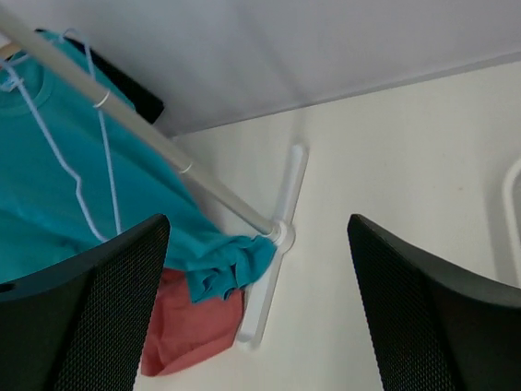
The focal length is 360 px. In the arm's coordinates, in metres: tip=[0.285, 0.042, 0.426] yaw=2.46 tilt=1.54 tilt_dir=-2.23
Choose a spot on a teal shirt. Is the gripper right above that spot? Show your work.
Teal shirt: at (25, 225)
Going straight down, the gripper lands at: (423, 363)
Gap right in the picture ≈ -0.387 m
Gap up in the picture ≈ 0.136 m
Picture right, in the arm's axes = (cos(yaw), sin(yaw)) = (cos(2.46), sin(2.46)) = (-0.777, 0.630)
Picture up, in the arm's axes = (-sin(yaw), cos(yaw)) = (-0.630, -0.777)
Move = gap right × picture right + gap up × picture up = -0.387 × (-0.777, 0.630) + 0.136 × (-0.630, -0.777) = (0.215, -0.349) m
Target = tip + move = (0.285, 0.042) + (0.215, -0.349) = (0.500, -0.307) m
Length of the move = √(0.215² + (-0.349)²) = 0.410 m
Lined up (within 0.02 m)? 0.410 ≥ 0.02, so no
